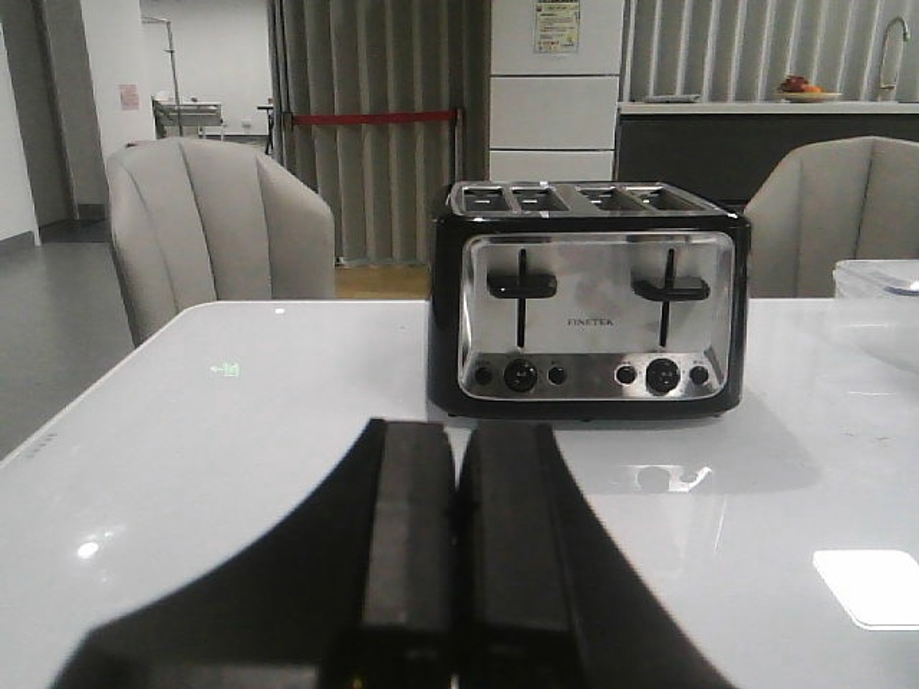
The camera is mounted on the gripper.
* **the toaster physical width (centimetres):** 25.4
* **depth to the toaster (centimetres):** 56.1
